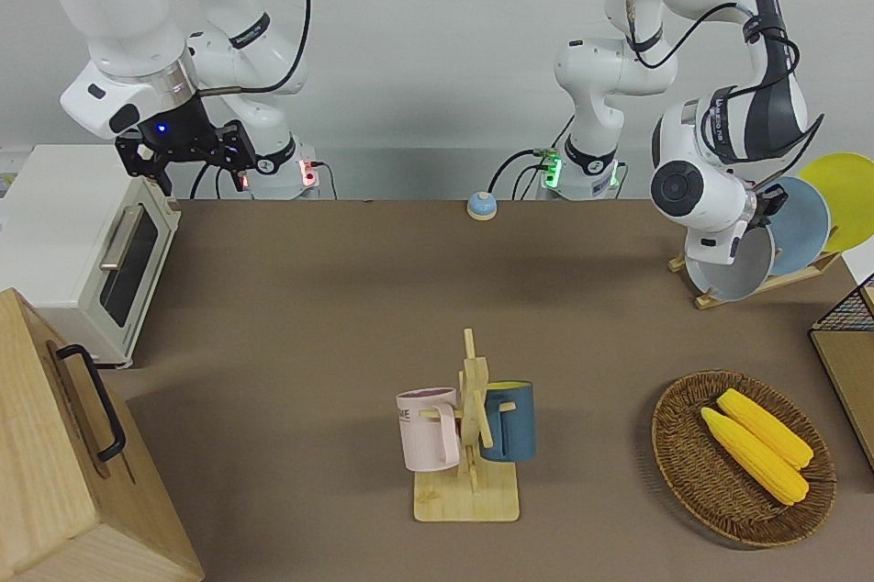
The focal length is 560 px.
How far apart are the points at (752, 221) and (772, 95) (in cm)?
23.0
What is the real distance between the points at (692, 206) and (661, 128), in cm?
13.3
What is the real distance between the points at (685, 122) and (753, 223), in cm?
22.3
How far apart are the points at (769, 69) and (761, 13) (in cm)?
7.8
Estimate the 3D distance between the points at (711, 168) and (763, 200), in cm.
20.7
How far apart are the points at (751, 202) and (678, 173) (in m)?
0.162
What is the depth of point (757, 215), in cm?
85.6
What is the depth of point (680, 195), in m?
0.730
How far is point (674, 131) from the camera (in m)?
0.762
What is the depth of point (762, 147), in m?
0.706
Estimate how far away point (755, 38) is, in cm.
71.5
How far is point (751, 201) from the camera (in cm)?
80.8
